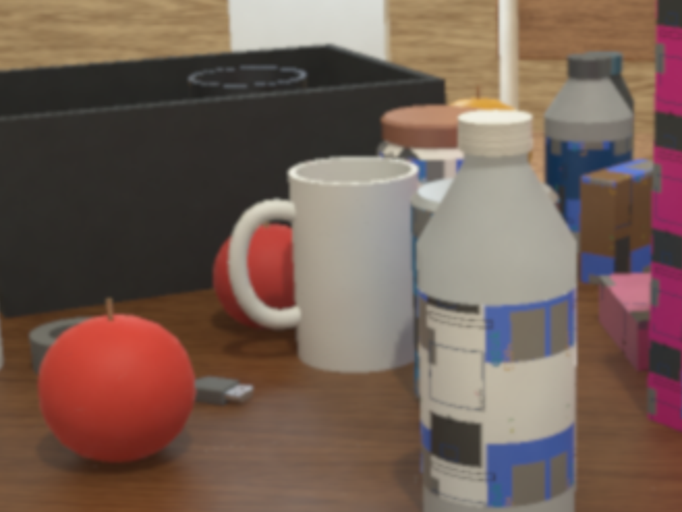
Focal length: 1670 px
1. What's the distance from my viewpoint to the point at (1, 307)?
104.3 cm.
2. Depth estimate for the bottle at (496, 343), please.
66.9 cm.
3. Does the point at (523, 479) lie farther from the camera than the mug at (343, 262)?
No.
